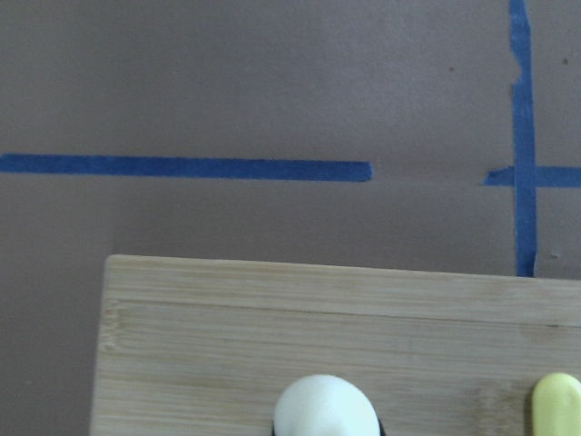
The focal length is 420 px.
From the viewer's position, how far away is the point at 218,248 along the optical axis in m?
0.200

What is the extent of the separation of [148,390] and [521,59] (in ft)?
0.757

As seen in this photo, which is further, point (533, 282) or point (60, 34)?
point (60, 34)

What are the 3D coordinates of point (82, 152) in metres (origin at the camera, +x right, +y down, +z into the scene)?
(-0.104, -0.032, 0.208)

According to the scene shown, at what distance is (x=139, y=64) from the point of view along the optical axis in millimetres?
212

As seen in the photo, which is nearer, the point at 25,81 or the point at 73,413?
the point at 73,413

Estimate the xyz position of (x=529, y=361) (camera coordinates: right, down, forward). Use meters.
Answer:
(0.098, 0.060, 0.173)

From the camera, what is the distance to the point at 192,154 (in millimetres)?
206

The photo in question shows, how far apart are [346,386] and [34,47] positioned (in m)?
0.222

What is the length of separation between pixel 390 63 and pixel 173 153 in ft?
0.380

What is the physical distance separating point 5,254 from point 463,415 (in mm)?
221

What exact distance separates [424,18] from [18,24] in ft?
0.684

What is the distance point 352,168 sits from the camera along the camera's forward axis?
7.95 inches

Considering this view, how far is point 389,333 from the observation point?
177 mm

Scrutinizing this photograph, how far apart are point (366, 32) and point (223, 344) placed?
164mm

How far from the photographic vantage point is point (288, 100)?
20.7cm

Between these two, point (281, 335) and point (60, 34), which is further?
point (60, 34)

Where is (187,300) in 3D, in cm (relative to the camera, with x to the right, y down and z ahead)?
(-4.5, 3.6, 18.2)

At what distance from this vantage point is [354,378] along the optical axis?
17.5 cm

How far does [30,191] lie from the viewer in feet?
0.679

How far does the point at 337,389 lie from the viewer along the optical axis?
138mm
